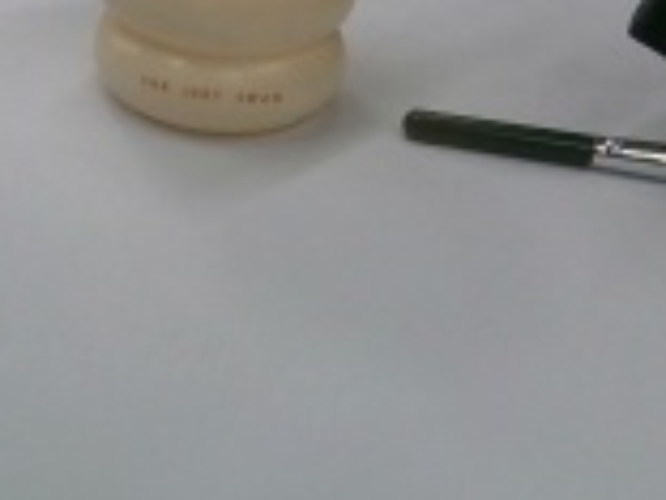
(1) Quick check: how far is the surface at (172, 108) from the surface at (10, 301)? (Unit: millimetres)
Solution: Best guess: 112 millimetres.
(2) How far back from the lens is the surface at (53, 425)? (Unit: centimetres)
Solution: About 22.7 centimetres.
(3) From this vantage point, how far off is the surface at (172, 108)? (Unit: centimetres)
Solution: The surface at (172, 108) sits about 34.4 centimetres away.
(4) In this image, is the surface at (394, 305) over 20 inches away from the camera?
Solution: No
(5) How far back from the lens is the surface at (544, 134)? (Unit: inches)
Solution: Approximately 14.6 inches.
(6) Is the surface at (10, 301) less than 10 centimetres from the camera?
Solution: No
